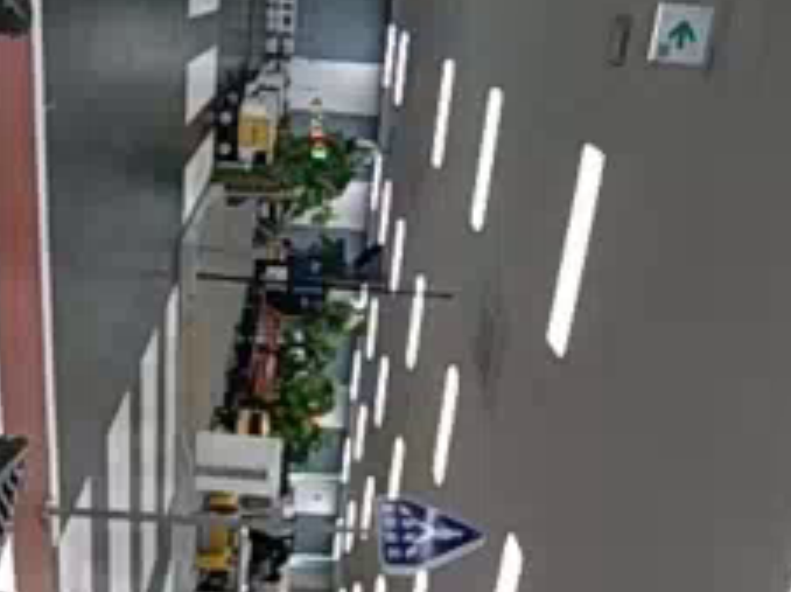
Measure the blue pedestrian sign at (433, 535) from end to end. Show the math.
True span ≈ 49.4 cm
Opposite edges: (379, 535), (481, 535)
Span in the image = 481 − 379 = 102 px
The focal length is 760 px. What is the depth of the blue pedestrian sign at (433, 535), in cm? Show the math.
Depth = focal length × true span / span in the image = 760 × 49.4 / 102 = 368.1 cm
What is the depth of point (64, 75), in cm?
335.8
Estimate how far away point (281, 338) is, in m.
11.81
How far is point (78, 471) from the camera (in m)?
4.04
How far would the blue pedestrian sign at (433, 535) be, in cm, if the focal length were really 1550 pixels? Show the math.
Depth = focal length × true span / span in the image = 1550 × 49.4 / 102 = 750.7 cm
